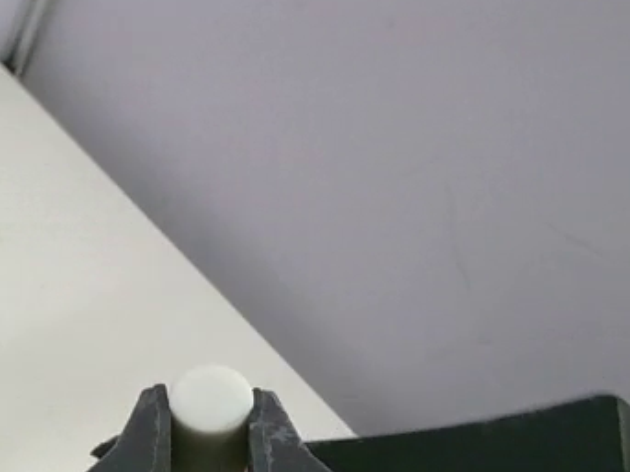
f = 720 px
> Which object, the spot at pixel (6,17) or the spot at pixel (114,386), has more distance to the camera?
It's the spot at pixel (6,17).
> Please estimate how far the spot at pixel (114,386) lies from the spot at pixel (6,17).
About 0.508 m apart.
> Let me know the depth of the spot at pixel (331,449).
Somewhere near 0.181 m.
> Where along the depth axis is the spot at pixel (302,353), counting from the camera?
Around 0.873 m.
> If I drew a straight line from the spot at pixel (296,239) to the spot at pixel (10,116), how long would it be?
About 0.365 m.
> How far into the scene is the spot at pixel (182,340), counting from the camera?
It's about 0.746 m away.
